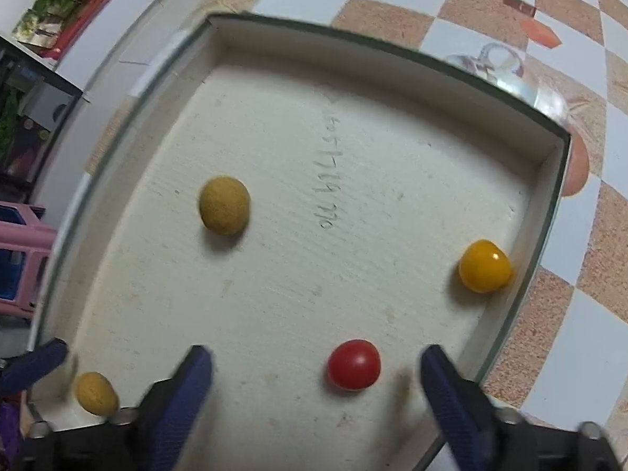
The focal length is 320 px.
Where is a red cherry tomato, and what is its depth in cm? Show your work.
Position in the image: (353, 363)
Opposite edges: (327, 364), (380, 364)
Size in pixels = 380 − 327 = 53 px
True size ≈ 2.1 cm
Depth = focal length × true size / size in pixels = 320 × 2.1 / 53 = 12.7 cm
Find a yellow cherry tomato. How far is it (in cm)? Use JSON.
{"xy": [485, 268], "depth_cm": 11.5}
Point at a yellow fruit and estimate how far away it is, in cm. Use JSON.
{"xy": [96, 394], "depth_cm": 14.3}
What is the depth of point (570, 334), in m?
0.119
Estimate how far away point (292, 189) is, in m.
0.152
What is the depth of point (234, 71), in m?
0.172
